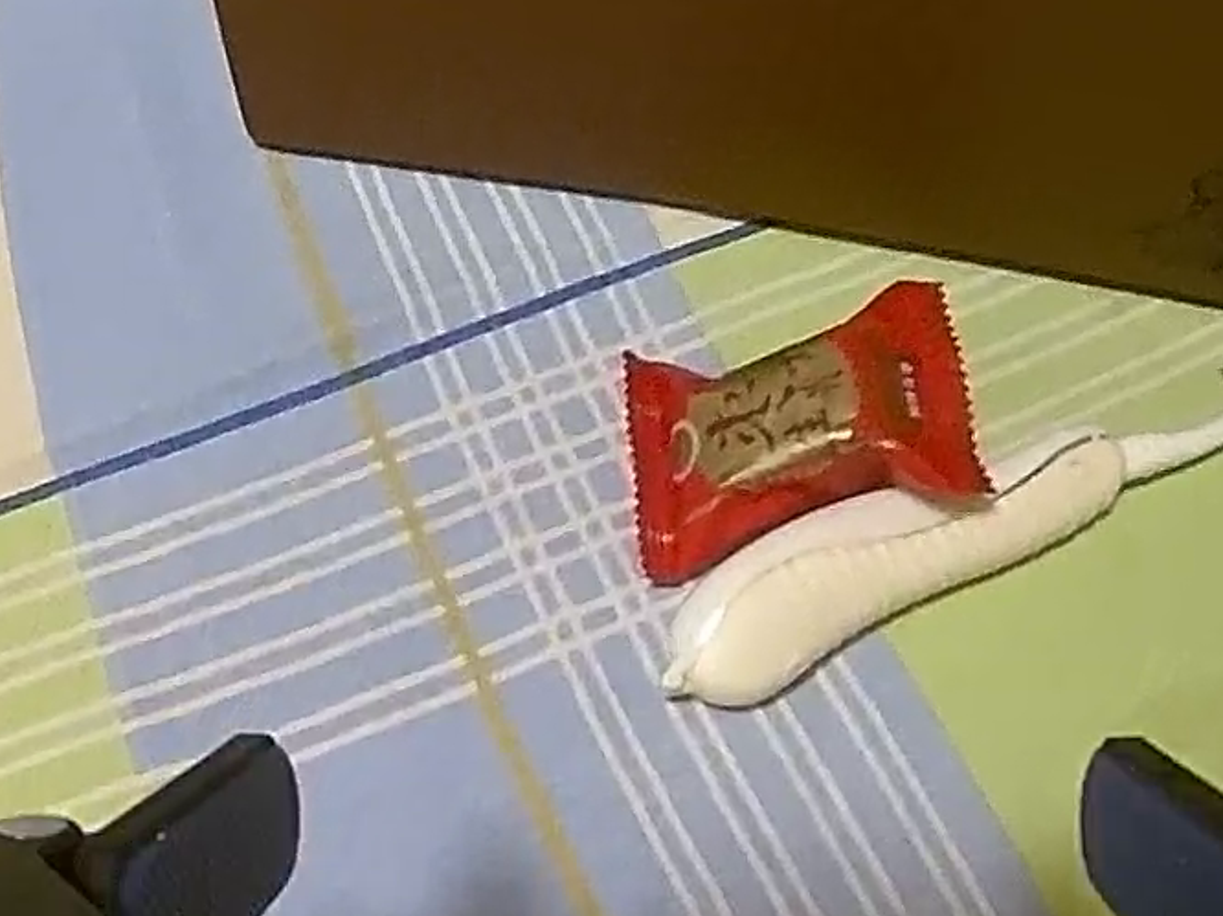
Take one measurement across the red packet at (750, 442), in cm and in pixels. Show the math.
Actual span ≈ 6.9 cm
Edge pixels: (632, 474), (968, 385)
Apparent span = √((968 - 632)² + (474 - 385)²) = 348 px
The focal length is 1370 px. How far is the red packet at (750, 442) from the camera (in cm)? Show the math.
Depth = focal length · actual span / apparent span = 1370 · 6.9 / 348 = 27.2 cm
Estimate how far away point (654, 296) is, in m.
0.303
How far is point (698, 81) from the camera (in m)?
0.276
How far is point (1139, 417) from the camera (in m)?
0.296
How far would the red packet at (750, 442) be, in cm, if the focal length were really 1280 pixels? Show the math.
Depth = focal length · actual span / apparent span = 1280 · 6.9 / 348 = 25.4 cm
